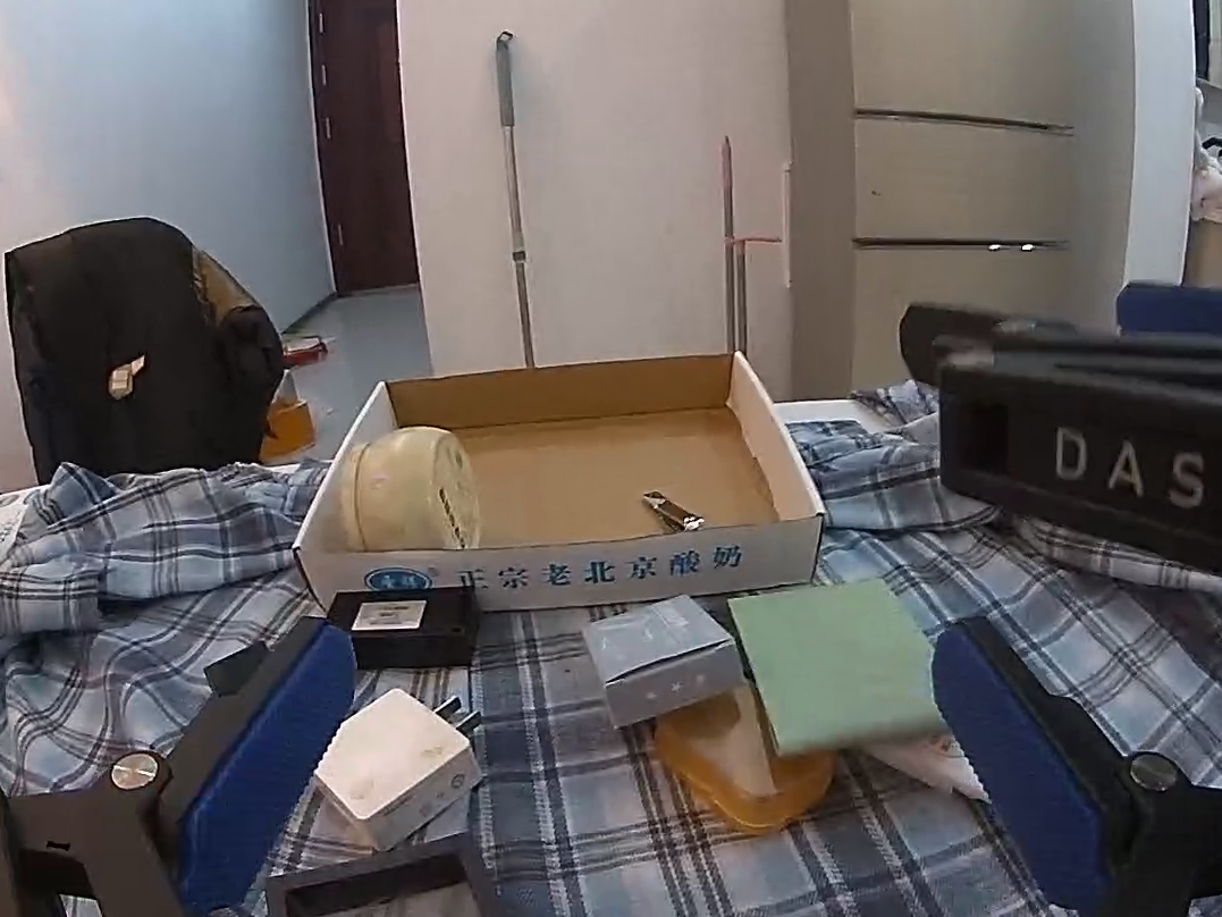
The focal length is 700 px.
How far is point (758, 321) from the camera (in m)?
1.782
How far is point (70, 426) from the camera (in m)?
1.109
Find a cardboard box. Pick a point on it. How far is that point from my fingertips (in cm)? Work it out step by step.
Where the fingertips would meet: pixel (645, 600), depth: about 13.1 cm
Cardboard box: pixel (668, 654), depth: about 22.1 cm
Forward = object depth - fingertip depth = 22.1 - 13.1 = 9.0 cm
Right of the fingertips: about 0.8 cm
Down from the fingertips: about 4.3 cm
Total distance = sqrt(forward^2 + right^2 + down^2) = sqrt(9.0^2 + 0.8^2 + 4.3^2) = 10.0 cm
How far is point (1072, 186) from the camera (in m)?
1.218
